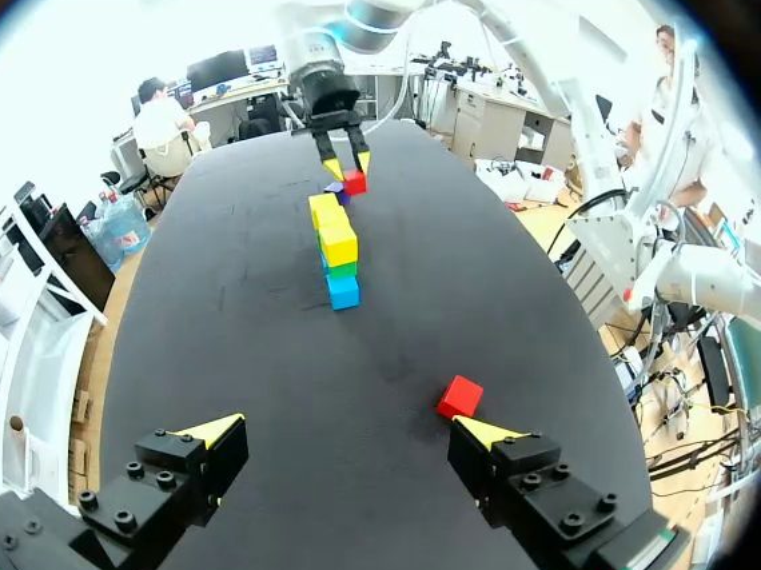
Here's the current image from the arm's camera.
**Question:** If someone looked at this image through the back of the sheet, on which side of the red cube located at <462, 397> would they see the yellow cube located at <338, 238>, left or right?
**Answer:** Right

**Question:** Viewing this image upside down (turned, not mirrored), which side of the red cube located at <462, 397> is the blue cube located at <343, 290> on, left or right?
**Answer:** Right

